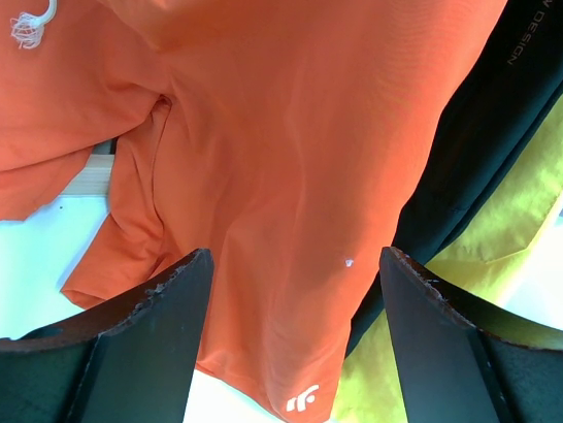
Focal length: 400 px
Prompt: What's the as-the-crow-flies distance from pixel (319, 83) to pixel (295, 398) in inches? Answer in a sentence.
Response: distance from pixel (319, 83) to pixel (295, 398) is roughly 10.4 inches

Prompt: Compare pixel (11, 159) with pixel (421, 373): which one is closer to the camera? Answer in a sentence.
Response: Between pixel (11, 159) and pixel (421, 373), the one that comes first in depth is pixel (421, 373).

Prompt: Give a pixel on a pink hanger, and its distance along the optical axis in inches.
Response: I can't spot any pink hanger.

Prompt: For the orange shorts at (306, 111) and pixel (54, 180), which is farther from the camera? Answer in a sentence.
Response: Between the orange shorts at (306, 111) and pixel (54, 180), the one lying at greater depth is pixel (54, 180).

